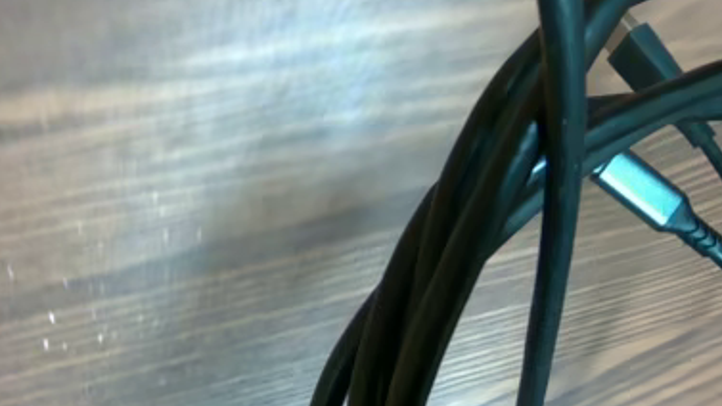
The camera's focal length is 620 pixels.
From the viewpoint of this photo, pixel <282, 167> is 250 mm away.
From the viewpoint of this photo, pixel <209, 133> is 246 mm away.
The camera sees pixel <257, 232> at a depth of 251 mm.
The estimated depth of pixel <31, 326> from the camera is 244 mm.
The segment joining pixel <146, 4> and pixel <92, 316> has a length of 122 mm.
